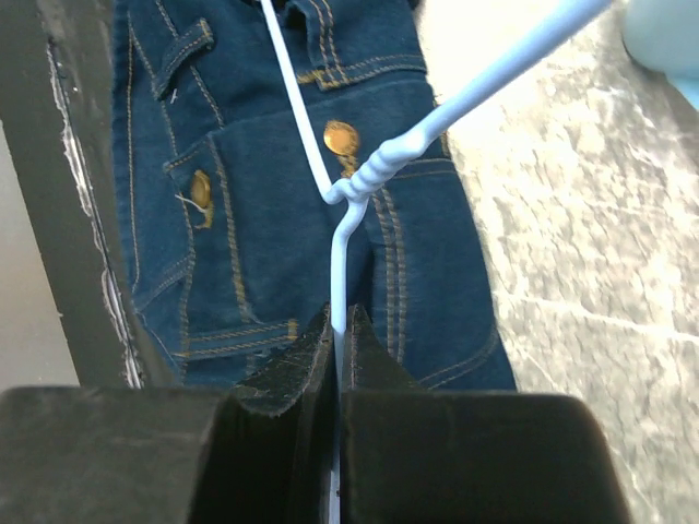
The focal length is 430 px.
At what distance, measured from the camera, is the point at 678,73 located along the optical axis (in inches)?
9.57

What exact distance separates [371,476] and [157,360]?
355 millimetres

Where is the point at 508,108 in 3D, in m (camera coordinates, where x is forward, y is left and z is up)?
(0.283, -0.100, 0.100)

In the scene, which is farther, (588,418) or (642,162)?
(642,162)

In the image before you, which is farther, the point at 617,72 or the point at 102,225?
the point at 102,225

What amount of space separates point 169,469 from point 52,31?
1.299 feet

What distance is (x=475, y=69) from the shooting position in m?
0.283

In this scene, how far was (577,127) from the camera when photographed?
280 mm

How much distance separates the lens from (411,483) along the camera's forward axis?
0.030m

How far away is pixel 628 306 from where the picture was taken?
0.291m

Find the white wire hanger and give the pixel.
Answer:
[346, 225]

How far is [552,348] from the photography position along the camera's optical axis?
0.990 feet

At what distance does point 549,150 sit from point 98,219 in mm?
333

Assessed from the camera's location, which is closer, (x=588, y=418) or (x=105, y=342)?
(x=588, y=418)

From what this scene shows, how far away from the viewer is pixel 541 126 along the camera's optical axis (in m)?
0.282

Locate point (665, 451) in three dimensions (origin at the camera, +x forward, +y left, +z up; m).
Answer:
(0.302, -0.219, -0.137)

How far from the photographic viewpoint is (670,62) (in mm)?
239

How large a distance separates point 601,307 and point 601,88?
0.475 feet
